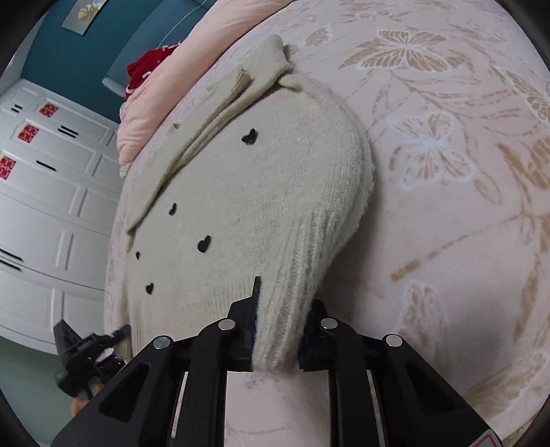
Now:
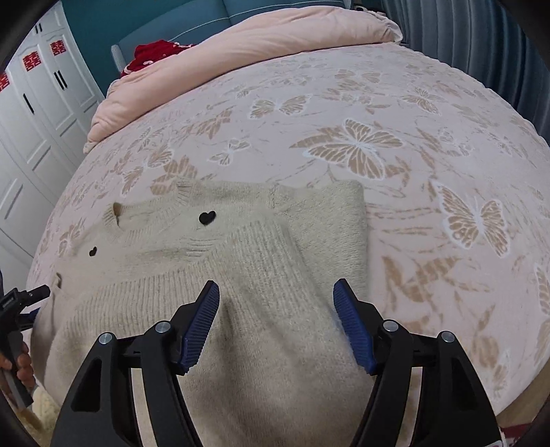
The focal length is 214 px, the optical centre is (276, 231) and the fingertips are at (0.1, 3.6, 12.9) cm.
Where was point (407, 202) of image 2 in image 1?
[486, 87]
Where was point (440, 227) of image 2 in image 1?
[525, 108]
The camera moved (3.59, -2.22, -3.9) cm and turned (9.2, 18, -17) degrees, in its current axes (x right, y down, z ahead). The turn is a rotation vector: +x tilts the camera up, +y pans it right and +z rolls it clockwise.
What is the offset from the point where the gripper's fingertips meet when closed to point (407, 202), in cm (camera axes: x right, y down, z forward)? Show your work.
Match in image 1: (486, 87)
Lens distortion: too large to triangulate
Depth by eye ≈ 18.2 cm
Right of the camera ≈ 13.1 cm
Down from the camera ≈ -2.9 cm
From the fingertips = (right, down, depth) − fingertips = (13.1, -2.9, 18.2) − (0.1, 3.6, 12.9) = (13.0, -6.5, 5.3) cm
Between the fingers? no
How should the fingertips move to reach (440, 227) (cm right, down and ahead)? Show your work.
Match in image 1: (525, 108)
Lens distortion: too large to triangulate
Depth by eye ≈ 15.8 cm
Right of the camera ≈ 15.5 cm
Down from the camera ≈ -0.3 cm
From the fingertips = (right, down, depth) − fingertips = (15.5, -0.3, 15.8) − (0.1, 3.6, 12.9) = (15.4, -3.9, 2.9) cm
Between the fingers? no
